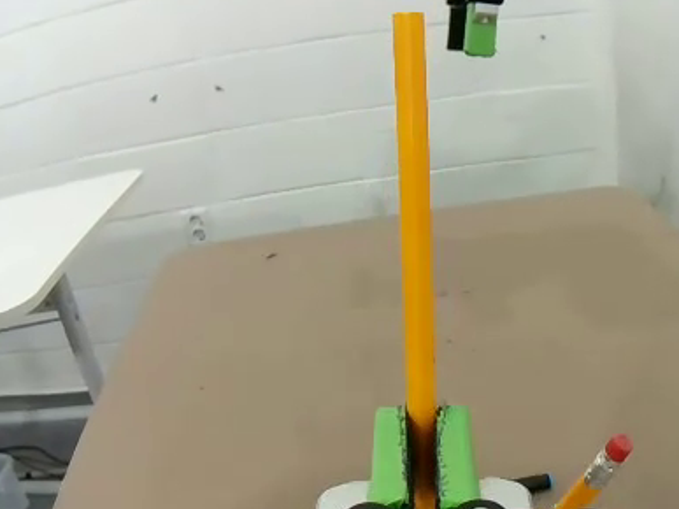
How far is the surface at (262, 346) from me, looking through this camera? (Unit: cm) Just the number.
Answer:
53.5
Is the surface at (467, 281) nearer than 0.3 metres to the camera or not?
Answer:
no
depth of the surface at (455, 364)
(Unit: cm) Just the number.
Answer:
47.2
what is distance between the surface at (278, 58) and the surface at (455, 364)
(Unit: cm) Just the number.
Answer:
129.7
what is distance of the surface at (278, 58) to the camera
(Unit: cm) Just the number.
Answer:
160.0
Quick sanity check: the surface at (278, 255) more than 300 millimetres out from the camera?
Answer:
yes
